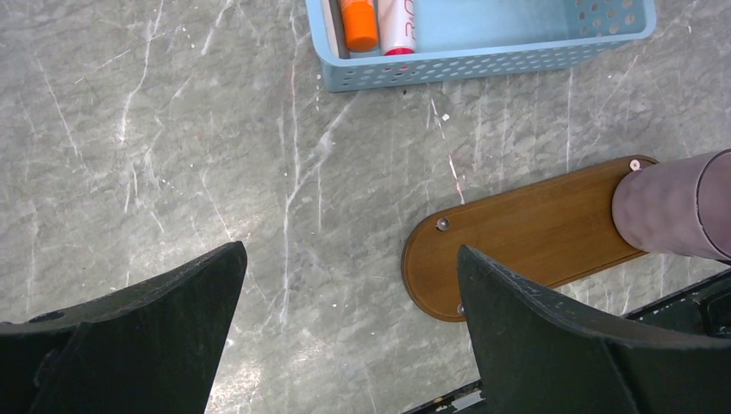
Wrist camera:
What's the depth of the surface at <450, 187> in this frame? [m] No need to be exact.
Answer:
Roughly 0.36 m
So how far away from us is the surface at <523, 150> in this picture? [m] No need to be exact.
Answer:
Roughly 0.38 m
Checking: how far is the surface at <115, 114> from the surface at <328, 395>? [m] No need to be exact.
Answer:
Roughly 0.30 m
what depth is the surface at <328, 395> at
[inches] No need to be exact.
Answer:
Roughly 13 in
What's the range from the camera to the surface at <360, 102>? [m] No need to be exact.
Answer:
Roughly 0.35 m
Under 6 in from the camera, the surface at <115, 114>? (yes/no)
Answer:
No
